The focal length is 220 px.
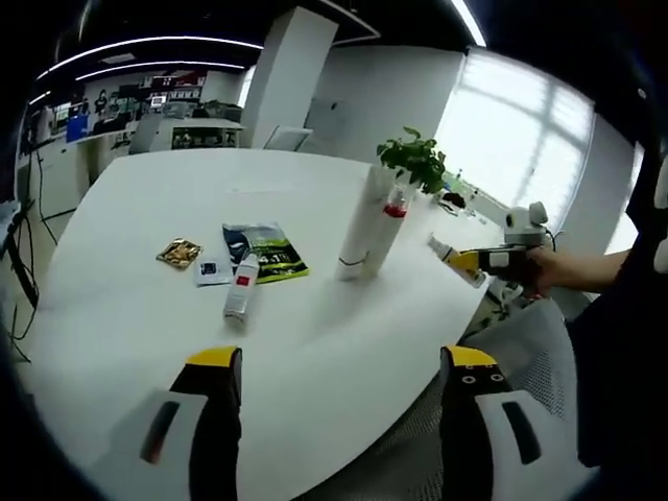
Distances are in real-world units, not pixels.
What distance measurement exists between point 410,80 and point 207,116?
3.00 metres

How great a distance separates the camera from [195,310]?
225 millimetres

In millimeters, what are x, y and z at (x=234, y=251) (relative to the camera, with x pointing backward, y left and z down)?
(-334, 171, 2)

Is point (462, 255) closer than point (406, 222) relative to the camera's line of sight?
Yes

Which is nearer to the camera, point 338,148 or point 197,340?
point 197,340

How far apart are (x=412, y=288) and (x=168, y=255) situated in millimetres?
435

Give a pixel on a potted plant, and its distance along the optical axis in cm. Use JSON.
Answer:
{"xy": [413, 159], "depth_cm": 92.4}

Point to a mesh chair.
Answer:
(532,355)

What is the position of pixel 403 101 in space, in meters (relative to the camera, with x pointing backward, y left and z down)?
(-2.316, -0.840, -1.923)

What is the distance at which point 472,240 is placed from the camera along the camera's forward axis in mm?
830

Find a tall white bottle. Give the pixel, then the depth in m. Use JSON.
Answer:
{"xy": [363, 228], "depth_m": 0.316}

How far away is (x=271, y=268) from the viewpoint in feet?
1.09

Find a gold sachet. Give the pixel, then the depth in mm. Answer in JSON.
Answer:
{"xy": [180, 252], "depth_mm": 289}

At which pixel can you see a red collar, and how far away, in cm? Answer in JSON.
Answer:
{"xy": [395, 206], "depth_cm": 33.5}

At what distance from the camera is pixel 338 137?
313.6 centimetres

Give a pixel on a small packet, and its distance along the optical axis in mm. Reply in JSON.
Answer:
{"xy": [209, 269], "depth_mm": 285}

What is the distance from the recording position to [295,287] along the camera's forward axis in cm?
31.8

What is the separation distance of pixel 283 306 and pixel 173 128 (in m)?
2.37

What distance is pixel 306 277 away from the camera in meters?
0.34

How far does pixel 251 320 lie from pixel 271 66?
3.02 metres

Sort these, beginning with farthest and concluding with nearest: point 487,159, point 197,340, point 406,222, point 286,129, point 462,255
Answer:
point 487,159 → point 286,129 → point 406,222 → point 462,255 → point 197,340

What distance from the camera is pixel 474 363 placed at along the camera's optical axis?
8.0cm

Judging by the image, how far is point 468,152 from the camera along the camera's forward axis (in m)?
2.01
